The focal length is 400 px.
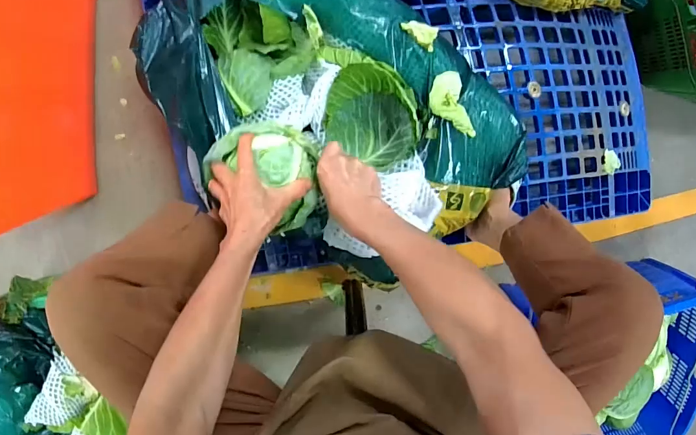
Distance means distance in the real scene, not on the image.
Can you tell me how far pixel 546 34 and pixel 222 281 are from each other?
84.4 centimetres

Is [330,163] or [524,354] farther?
[330,163]

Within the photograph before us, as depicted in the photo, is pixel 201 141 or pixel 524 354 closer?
pixel 524 354

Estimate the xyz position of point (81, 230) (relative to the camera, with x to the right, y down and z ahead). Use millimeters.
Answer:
(-711, 27, 902)

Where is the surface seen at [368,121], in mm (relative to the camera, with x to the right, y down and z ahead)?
(38, -154, 635)

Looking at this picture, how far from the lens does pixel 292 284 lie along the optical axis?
3.134 ft

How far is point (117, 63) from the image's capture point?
0.826 m

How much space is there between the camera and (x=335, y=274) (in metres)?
0.948

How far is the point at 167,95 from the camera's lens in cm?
58.9

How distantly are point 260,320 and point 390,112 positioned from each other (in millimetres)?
617

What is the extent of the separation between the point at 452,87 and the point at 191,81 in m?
0.414

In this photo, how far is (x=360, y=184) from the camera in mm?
487

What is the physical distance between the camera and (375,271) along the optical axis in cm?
62.9

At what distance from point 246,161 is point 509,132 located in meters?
0.431

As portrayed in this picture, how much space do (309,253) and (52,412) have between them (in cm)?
58.6

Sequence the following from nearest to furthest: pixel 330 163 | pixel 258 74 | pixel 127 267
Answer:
pixel 127 267, pixel 330 163, pixel 258 74

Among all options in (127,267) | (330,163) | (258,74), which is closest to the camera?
(127,267)

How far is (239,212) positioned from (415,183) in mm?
244

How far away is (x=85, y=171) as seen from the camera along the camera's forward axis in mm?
803

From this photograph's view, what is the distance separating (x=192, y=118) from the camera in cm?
60.1

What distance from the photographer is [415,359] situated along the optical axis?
47.4 centimetres

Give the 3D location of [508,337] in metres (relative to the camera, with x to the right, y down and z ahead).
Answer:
(0.132, 0.089, 0.290)

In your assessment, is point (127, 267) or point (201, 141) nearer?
point (127, 267)
